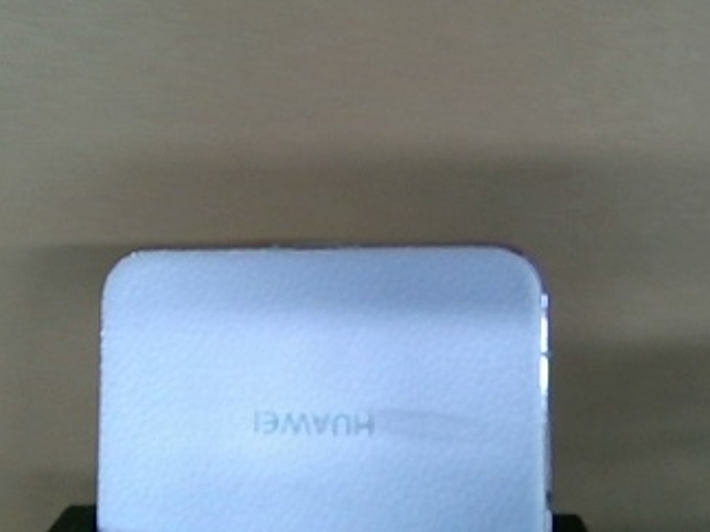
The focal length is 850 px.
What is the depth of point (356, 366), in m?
0.137
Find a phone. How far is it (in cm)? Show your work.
Location: (323, 482)
Endpoints: (99, 500), (548, 500)
Span in pixels = 548 − 99 = 449 px
True span ≈ 7.3 cm
Distance from the camera = focal length × true span / span in pixels = 850 × 7.3 / 449 = 13.8 cm
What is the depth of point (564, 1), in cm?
19.2
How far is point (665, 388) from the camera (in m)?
0.207
